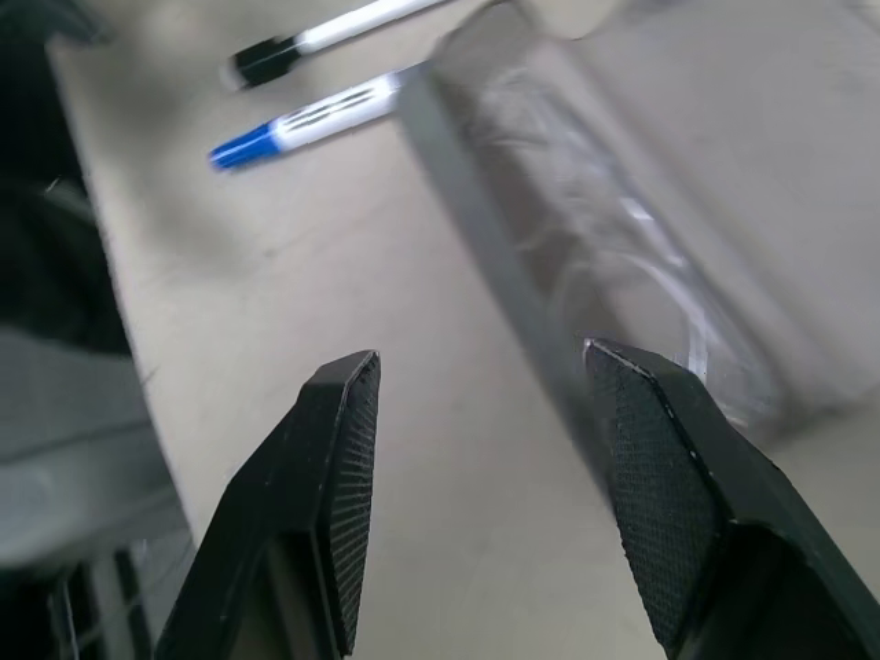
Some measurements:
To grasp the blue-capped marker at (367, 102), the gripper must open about 1.3 cm.
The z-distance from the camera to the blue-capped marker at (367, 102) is 20.4 cm.
